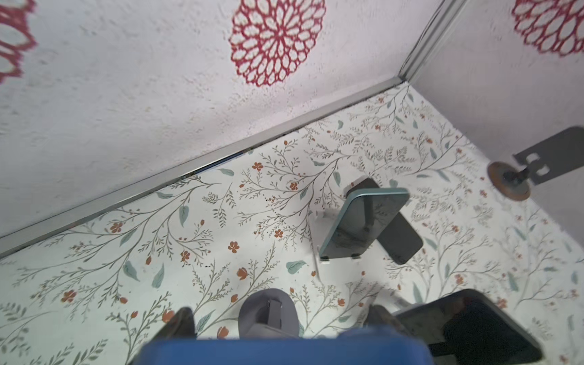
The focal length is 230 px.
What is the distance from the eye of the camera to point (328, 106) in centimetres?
54.3

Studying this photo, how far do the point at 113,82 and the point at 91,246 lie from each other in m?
0.213

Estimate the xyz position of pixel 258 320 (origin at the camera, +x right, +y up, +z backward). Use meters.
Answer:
(-0.046, -0.177, -0.307)

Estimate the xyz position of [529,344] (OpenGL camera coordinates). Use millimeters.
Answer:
(196, -125, -193)

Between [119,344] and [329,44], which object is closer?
[119,344]

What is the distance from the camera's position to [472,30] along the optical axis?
0.547 m

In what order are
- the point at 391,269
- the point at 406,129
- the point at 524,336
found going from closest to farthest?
the point at 524,336, the point at 391,269, the point at 406,129

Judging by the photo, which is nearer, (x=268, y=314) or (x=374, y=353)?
(x=374, y=353)

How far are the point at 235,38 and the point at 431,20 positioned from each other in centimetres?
52.0

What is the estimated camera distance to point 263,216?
14.99 inches

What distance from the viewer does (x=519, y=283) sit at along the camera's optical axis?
0.418 m

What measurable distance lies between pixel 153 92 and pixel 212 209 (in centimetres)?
17.6

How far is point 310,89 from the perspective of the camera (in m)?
0.503

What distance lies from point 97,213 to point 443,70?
32.06 inches

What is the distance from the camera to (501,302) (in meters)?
0.393

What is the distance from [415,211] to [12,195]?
62.2cm

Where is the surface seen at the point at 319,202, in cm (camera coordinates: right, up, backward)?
(4.8, -3.5, -41.4)

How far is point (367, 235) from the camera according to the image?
1.000 feet

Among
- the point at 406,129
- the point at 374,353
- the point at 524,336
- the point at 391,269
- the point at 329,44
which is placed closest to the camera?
the point at 374,353

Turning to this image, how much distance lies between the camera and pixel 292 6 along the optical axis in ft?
1.091

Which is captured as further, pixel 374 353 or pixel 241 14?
pixel 241 14

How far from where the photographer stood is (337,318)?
329 mm

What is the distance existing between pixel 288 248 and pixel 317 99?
337 mm
